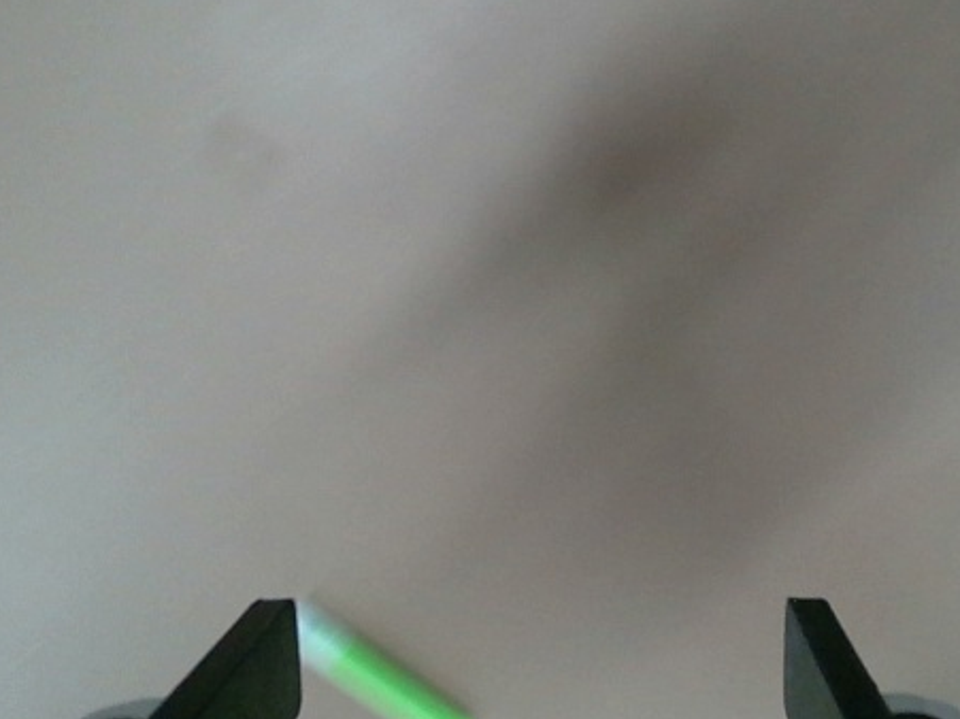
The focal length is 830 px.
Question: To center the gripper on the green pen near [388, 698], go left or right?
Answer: Left.

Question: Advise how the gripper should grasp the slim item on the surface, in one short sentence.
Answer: Line the jaws up across its narrow width and close them gently around its middle.

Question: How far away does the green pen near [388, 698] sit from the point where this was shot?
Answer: Approx. 44.2 cm.

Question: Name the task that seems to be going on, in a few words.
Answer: Possibly picking up a green stick-like object.

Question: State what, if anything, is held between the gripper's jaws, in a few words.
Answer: Nothing, the jaws are open.

